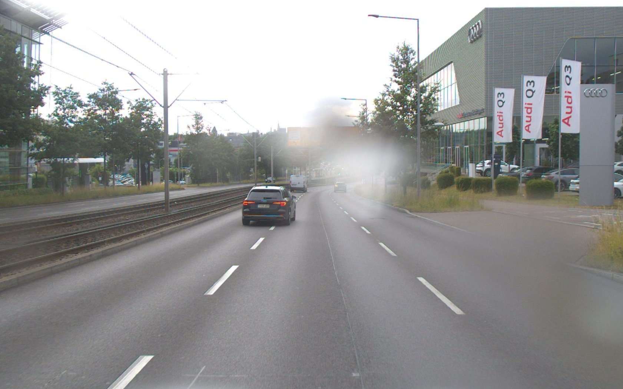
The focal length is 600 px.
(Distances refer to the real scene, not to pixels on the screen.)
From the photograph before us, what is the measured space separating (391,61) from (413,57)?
7.13ft

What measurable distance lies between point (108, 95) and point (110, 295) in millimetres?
60859

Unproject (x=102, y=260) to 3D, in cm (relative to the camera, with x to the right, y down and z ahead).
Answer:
(-415, 125, 1200)

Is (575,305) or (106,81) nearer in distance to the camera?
(575,305)

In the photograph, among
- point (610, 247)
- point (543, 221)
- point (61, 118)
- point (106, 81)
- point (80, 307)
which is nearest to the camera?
point (80, 307)

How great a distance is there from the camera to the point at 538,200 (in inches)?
1342

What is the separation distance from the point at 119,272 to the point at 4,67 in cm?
3581

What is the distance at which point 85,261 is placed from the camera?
11.6 metres

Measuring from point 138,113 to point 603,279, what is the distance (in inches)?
2871

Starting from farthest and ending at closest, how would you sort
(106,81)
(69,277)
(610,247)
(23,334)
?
(106,81) > (610,247) > (69,277) > (23,334)

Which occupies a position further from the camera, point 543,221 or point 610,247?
point 543,221

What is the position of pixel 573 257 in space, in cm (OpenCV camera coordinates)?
(552, 127, 1247)

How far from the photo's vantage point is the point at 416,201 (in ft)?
119

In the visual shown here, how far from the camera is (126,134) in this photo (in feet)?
212

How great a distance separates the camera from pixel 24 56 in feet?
139

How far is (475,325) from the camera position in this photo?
6.55 m

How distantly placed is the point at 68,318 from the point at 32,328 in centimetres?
56

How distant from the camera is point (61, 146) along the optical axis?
52.0 metres

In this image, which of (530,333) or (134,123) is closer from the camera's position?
(530,333)

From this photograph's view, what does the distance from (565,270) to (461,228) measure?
9897mm

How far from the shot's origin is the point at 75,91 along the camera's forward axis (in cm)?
5452

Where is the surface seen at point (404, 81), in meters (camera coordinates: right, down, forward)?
(6.69, -7.75, 42.82)

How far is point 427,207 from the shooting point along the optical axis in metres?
32.5
